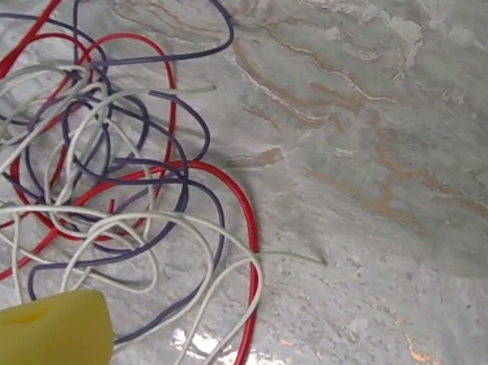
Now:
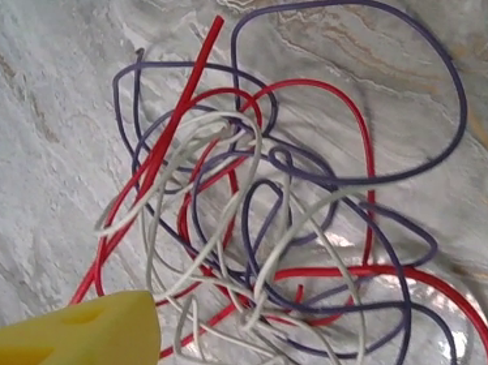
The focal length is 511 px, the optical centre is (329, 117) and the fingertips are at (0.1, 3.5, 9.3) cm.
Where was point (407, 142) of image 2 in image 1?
[200, 78]
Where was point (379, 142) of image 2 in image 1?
[180, 81]
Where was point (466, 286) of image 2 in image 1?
[236, 175]
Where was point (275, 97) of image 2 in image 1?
[104, 52]
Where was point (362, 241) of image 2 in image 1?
[164, 157]
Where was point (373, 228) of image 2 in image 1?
[171, 140]
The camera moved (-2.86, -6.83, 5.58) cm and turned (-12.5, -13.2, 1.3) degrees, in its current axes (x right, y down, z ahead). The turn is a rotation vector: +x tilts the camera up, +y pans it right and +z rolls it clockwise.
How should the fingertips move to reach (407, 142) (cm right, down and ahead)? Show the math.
Match in image 1: (200, 78)
Lens distortion: small
Without the rotation = (200, 78) rotated by (12.5, 13.2, -1.3) degrees = (316, -34)
Disparity in y = -34 - 142 = -176 px
Pixels from centre = -34 - 117 = -151 px
Depth = (focal length * move down - pixels from centre * move ahead) / disparity = (511 * (-6.83) - (-151) * 5.58) / (-176) = (-3490.13 - (-842.58)) / (-176) = -2647.55 / (-176) = 15.0 cm
Right of the camera = (x - centre x) * depth / focal length = (407 - 329) * 15.0 / 511 = 2.3 cm
Down from the camera = (y - centre y) * depth / focal length = (142 - 117) * 15.0 / 511 = 0.7 cm
Offset = (right, down, depth) - fingertips = (2.3, 0.7, 15.0) - (0.1, 3.5, 9.3) = (2.2, -2.8, 5.7) cm
Would closing now pinch that exact spot? no
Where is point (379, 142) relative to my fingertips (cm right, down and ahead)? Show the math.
Match in image 1: (180, 81)
Lens distortion: small
Without the rotation = (180, 81) rotated by (12.5, 13.2, -1.3) degrees = (297, -29)
Disparity in y = -29 - 142 = -171 px
Pixels from centre = -29 - 117 = -146 px
Depth = (focal length * move down - pixels from centre * move ahead) / disparity = (511 * (-6.83) - (-146) * 5.58) / (-171) = (-3490.13 - (-814.68)) / (-171) = -2675.45 / (-171) = 15.6 cm
Right of the camera = (x - centre x) * depth / focal length = (379 - 329) * 15.6 / 511 = 1.5 cm
Down from the camera = (y - centre y) * depth / focal length = (142 - 117) * 15.6 / 511 = 0.8 cm
Offset = (right, down, depth) - fingertips = (1.5, 0.8, 15.6) - (0.1, 3.5, 9.3) = (1.4, -2.7, 6.3) cm
Would closing now pinch that exact spot? no
